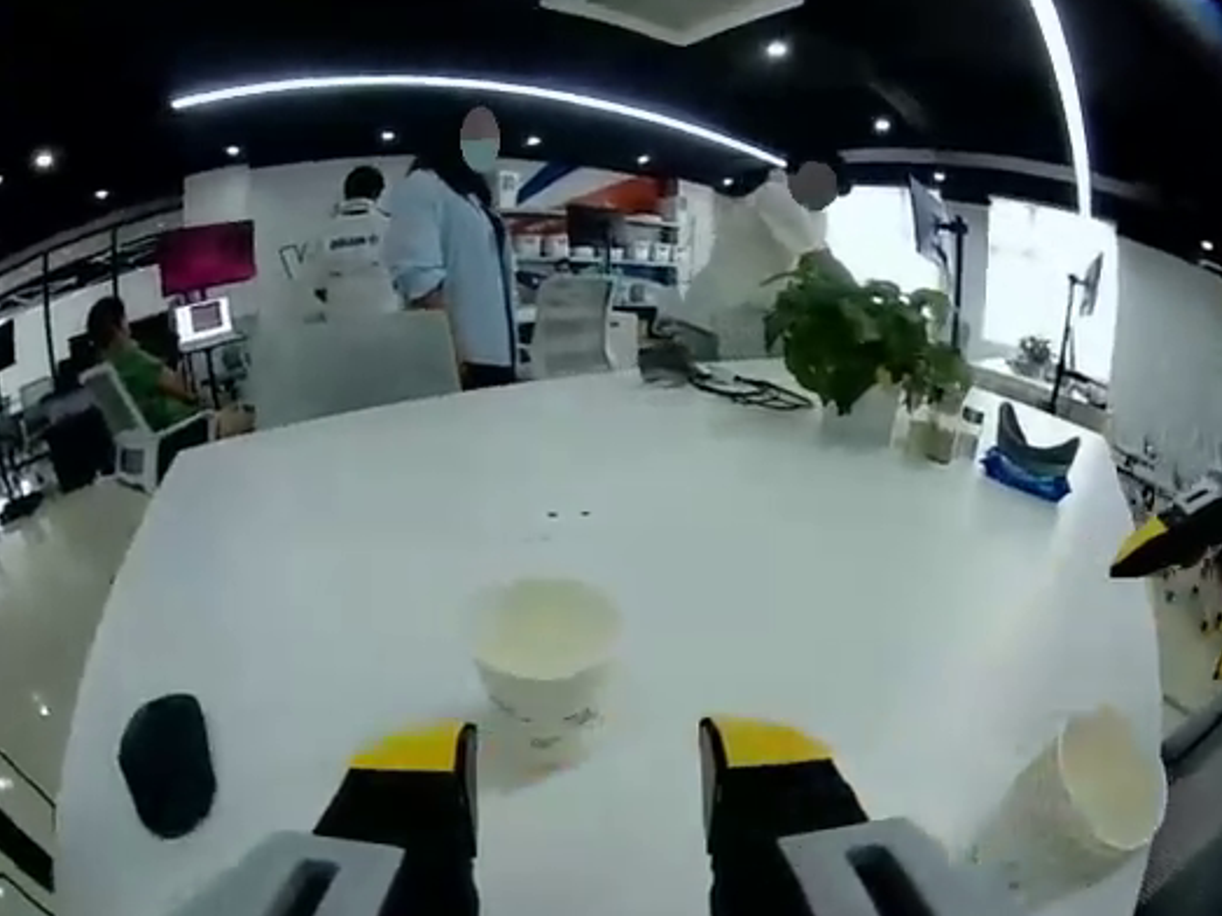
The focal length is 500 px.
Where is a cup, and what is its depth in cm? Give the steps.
Location: (545, 632)
Endpoints: (475, 653), (607, 683)
Apparent size = √((607 - 475)² + (683 - 653)²) = 135 px
Physical size ≈ 5.9 cm
Distance = focal length × physical size / apparent size = 500 × 5.9 / 135 = 21.9 cm
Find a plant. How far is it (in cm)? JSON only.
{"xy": [851, 339], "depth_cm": 65.1}
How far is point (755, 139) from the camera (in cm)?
405.3
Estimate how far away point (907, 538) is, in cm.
45.1
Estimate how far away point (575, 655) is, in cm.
20.8
